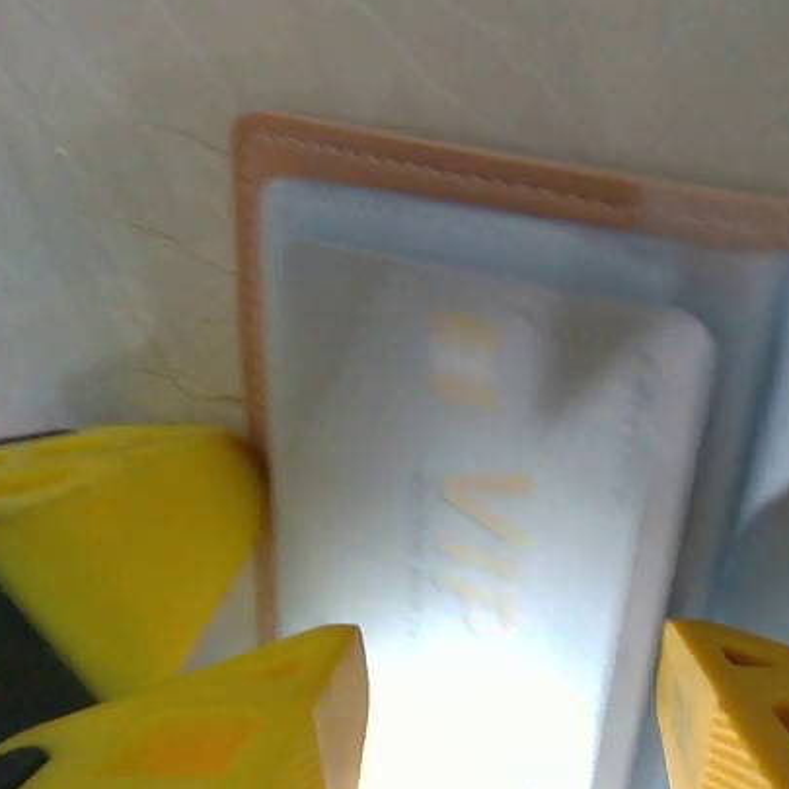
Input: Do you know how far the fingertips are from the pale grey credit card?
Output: 0.025 m
